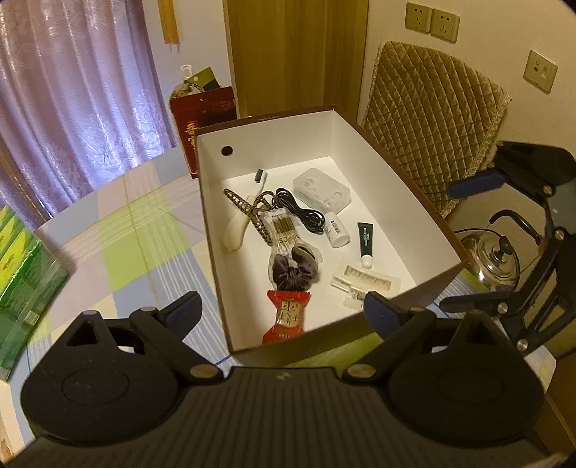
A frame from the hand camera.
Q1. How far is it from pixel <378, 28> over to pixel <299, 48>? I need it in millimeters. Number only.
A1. 311

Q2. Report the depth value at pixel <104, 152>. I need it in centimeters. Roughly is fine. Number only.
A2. 115

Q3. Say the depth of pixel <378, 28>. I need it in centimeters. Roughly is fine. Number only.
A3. 64

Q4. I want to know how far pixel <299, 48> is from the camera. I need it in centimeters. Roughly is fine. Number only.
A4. 59

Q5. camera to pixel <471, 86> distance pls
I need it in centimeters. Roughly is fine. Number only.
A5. 48

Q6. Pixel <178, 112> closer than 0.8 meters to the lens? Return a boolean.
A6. true

